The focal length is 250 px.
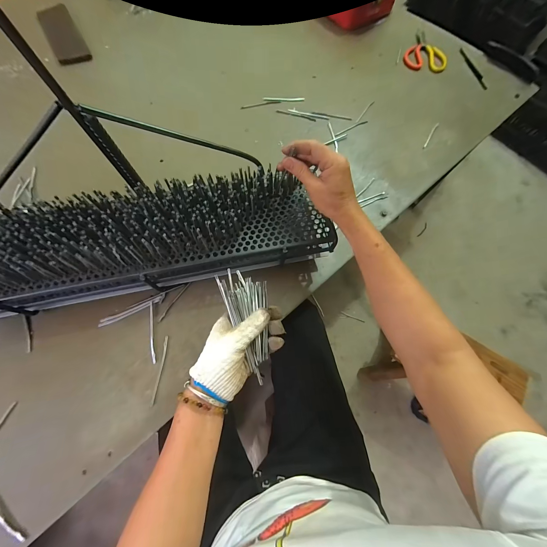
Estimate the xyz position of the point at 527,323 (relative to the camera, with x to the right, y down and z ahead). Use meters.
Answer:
(1.071, 0.211, 1.040)

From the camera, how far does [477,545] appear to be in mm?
159

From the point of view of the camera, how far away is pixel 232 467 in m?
0.403

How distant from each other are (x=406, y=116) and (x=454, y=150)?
145 millimetres

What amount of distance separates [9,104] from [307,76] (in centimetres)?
78.6

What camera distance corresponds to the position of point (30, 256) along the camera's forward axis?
332 mm

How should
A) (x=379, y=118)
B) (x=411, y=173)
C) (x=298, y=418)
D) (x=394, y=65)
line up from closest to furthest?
(x=298, y=418), (x=411, y=173), (x=379, y=118), (x=394, y=65)

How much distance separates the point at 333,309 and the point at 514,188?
1.264 meters

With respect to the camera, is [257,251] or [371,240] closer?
[371,240]

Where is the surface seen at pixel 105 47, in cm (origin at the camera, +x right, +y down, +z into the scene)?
(-49.1, -65.7, 71.9)

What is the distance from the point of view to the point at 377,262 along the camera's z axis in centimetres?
32.6

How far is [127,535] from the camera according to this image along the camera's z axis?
24.7 centimetres

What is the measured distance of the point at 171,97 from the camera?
63.6 centimetres

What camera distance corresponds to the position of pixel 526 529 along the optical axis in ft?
0.525

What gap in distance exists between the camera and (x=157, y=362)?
406mm

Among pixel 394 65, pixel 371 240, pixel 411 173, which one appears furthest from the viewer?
pixel 394 65

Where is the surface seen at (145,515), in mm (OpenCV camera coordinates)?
(-129, 245, 250)

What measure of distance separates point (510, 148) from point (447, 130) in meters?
1.339

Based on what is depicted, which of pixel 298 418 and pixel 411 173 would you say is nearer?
pixel 298 418

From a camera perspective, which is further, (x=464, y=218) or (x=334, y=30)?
(x=464, y=218)

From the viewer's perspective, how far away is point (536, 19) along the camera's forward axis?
1279 mm

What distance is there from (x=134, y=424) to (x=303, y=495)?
277 millimetres

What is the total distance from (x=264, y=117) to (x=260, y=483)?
2.501 ft
